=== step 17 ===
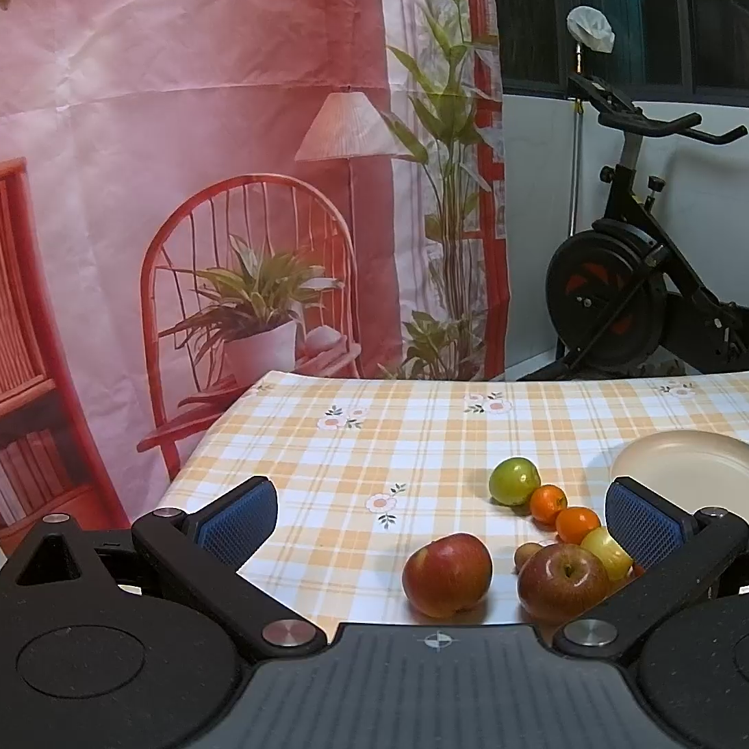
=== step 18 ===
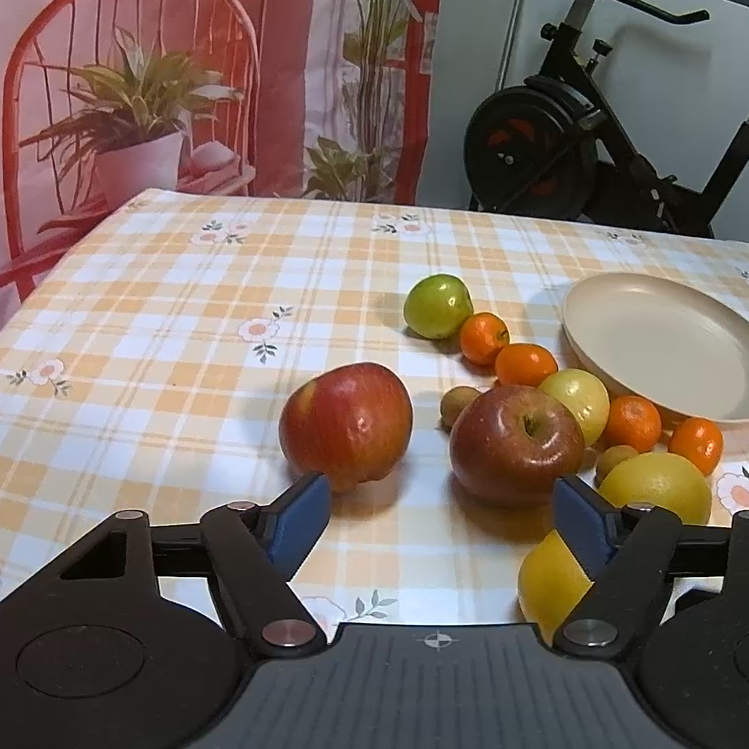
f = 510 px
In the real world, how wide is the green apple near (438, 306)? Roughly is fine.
42 mm.
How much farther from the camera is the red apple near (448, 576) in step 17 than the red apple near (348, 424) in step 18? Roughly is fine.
108 mm.
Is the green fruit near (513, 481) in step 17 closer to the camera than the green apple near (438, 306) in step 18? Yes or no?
No.
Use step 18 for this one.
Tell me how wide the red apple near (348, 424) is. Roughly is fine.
66 mm.
